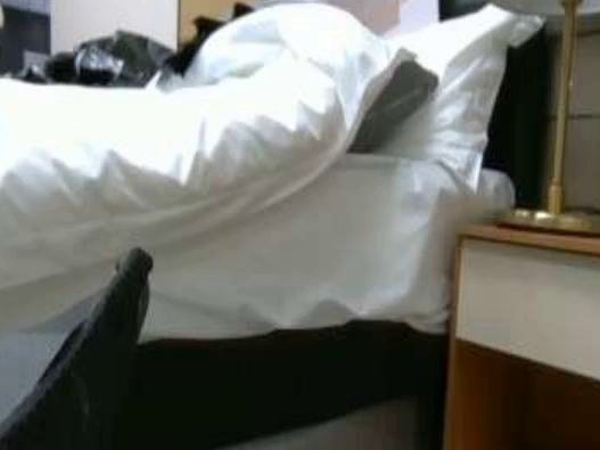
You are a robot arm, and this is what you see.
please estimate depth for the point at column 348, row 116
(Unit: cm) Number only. 82.9
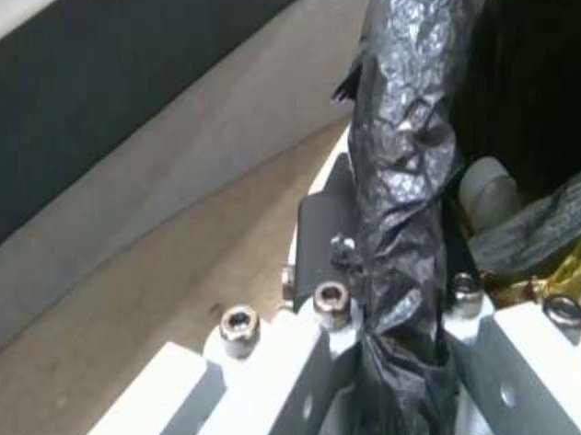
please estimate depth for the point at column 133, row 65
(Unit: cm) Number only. 39.0
